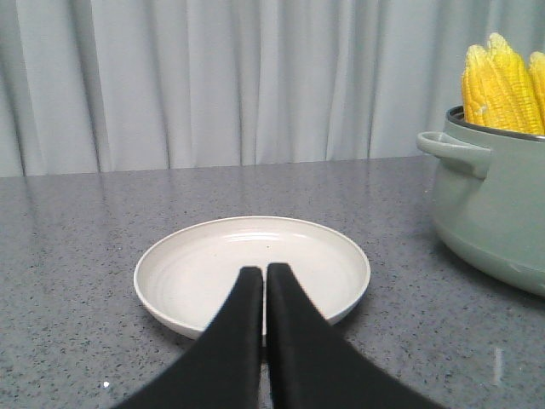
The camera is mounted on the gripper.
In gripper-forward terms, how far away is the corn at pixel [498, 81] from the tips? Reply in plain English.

Depth-wise, along the approach, the corn at pixel [498, 81] lies in front of the fingers by 31 cm.

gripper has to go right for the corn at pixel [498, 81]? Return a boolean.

true

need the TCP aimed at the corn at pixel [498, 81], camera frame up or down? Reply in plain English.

Going by the hand-eye camera, the hand must shift toward the corn at pixel [498, 81] up.

